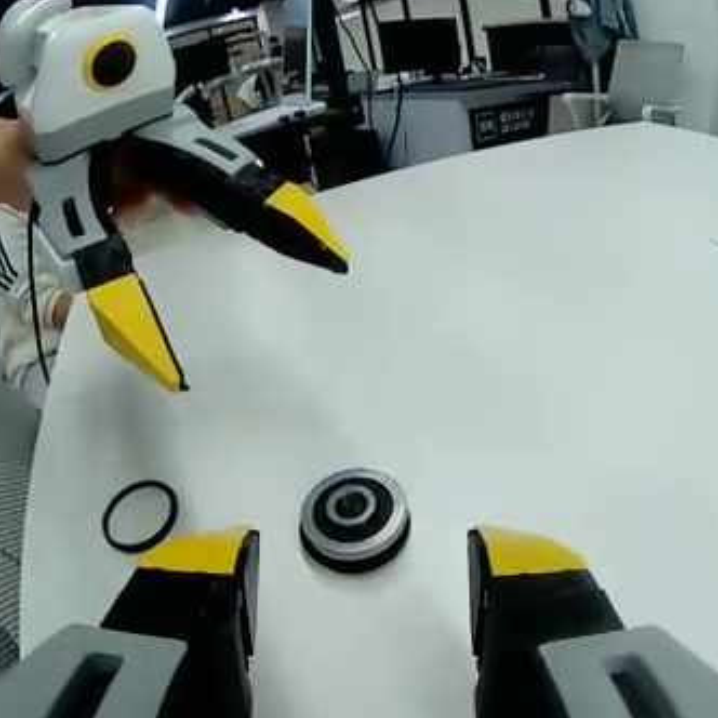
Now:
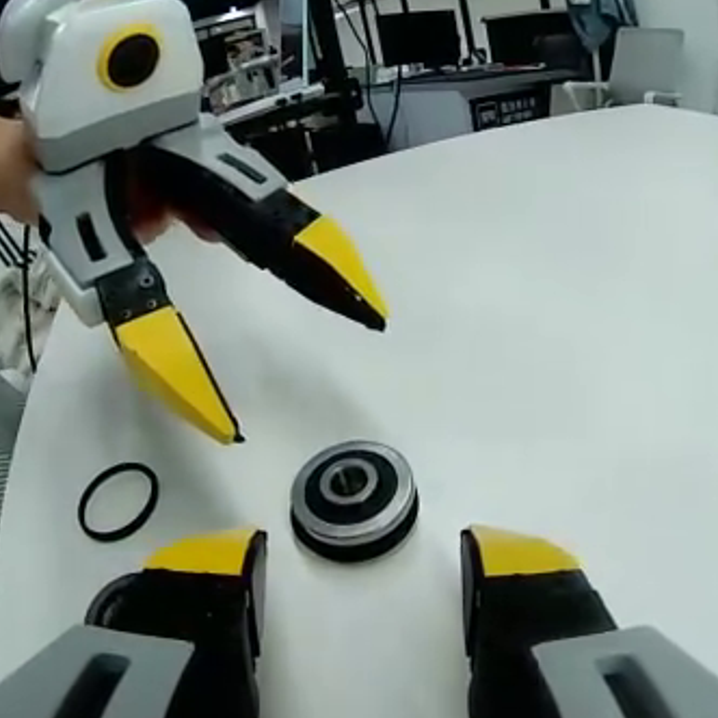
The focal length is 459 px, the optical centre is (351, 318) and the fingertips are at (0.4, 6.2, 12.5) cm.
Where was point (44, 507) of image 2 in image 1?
[66, 519]
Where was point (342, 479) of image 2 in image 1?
[345, 502]
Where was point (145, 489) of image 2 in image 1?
[166, 505]
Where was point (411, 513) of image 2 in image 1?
[404, 532]
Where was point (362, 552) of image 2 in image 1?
[361, 566]
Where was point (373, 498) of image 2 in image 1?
[371, 520]
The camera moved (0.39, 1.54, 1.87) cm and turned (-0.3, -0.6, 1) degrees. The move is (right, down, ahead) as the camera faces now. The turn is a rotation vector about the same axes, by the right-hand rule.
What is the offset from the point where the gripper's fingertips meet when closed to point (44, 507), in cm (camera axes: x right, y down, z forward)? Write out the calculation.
Match in image 1: (66, 519)
Lens distortion: too large to triangulate
Depth by eye ≈ 17.4 cm
Right of the camera ≈ -15.0 cm
Down from the camera ≈ 9.3 cm
From the fingertips = (right, down, depth) − fingertips = (-15.0, 9.3, 17.4) − (0.4, 6.2, 12.5) = (-15.4, 3.1, 4.9) cm
Between the fingers? no
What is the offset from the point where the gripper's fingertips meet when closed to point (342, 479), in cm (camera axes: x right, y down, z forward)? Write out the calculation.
Match in image 1: (345, 502)
Lens distortion: too large to triangulate
Depth by eye ≈ 14.3 cm
Right of the camera ≈ -0.3 cm
Down from the camera ≈ 5.2 cm
From the fingertips = (right, down, depth) − fingertips = (-0.3, 5.2, 14.3) − (0.4, 6.2, 12.5) = (-0.7, -1.0, 1.8) cm
Between the fingers? no
